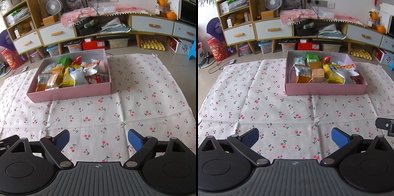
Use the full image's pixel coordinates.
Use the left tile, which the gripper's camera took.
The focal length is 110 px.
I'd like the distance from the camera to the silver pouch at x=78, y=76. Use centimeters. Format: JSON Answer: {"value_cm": 28}
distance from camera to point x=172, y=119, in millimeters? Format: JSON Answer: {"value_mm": 232}
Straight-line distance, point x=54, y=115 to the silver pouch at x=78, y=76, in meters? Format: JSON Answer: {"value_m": 0.12}
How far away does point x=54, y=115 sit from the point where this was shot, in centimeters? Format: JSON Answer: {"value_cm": 29}
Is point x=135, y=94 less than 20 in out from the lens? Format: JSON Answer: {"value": true}
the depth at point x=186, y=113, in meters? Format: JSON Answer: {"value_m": 0.23}
